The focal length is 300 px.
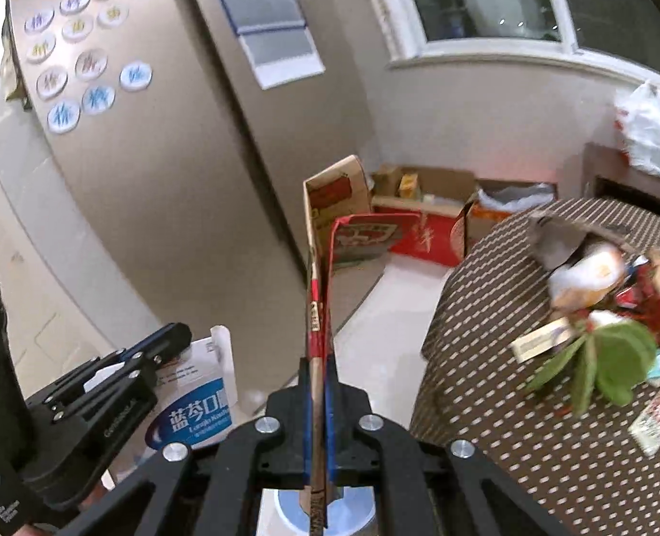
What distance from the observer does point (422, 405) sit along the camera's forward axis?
10.22 inches

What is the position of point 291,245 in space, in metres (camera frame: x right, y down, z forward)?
(-0.119, -0.070, 0.911)

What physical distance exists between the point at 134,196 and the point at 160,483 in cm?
64.4

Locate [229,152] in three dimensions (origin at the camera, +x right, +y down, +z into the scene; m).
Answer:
(-0.245, -0.294, 0.674)

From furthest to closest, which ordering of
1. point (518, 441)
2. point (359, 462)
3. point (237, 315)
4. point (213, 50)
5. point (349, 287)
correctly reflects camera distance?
point (349, 287) > point (237, 315) > point (213, 50) > point (518, 441) > point (359, 462)

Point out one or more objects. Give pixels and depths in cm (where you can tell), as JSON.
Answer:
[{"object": "blue round bin", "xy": [354, 518], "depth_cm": 51.7}, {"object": "brown dotted cloth", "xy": [526, 450], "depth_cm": 13.6}, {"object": "flattened cardboard carton", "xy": [316, 278]}]

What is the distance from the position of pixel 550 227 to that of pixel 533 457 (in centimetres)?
20.2

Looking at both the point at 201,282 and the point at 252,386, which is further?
the point at 252,386

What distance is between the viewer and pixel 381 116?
50.72 inches

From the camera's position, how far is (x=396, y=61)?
1031mm

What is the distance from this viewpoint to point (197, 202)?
644 millimetres

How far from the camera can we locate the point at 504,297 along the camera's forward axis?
0.815 feet

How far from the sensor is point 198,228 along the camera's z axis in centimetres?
66.1

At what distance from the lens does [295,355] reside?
104.4cm

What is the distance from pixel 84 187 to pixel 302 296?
744 millimetres

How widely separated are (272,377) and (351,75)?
54.04 inches

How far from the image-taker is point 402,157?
136.7 cm

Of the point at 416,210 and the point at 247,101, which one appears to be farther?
the point at 416,210
